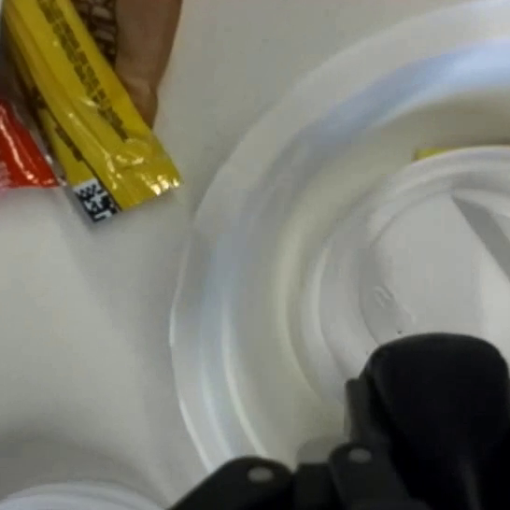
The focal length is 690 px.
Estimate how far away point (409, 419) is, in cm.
14.3
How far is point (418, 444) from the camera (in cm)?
13.8
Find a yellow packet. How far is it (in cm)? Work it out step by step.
Pixel: (108, 145)
Opposite edges: (41, 121), (115, 76)
Size in the image = sqrt((115 - 41)**2 + (121 - 76)**2) = 87 px
True size ~ 2.3 cm
Depth = focal length * true size / size in the image = 690 * 2.3 / 87 = 18.2 cm
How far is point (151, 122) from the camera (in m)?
0.181
